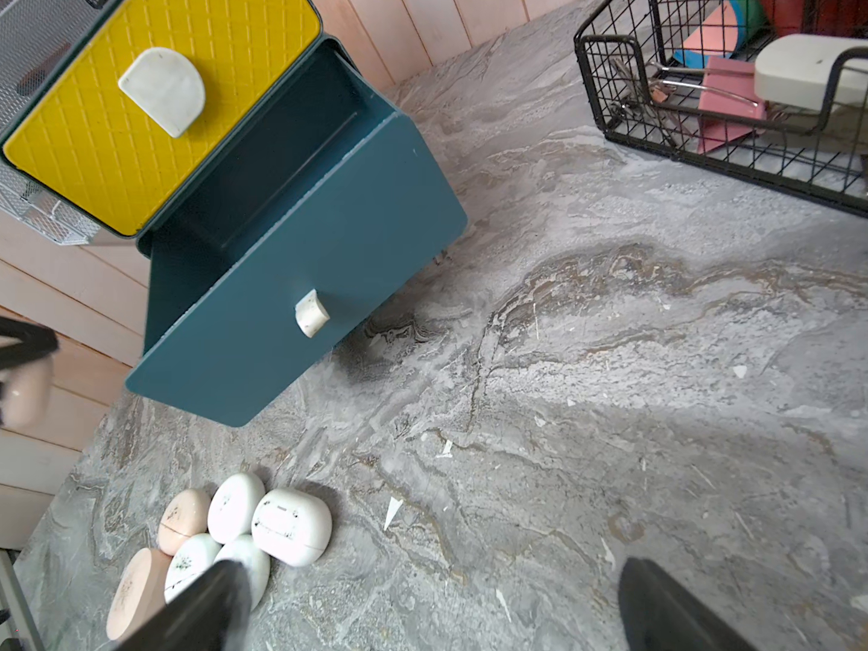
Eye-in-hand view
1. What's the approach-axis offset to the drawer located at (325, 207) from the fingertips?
roughly 5.1 in
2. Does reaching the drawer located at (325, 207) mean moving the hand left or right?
left
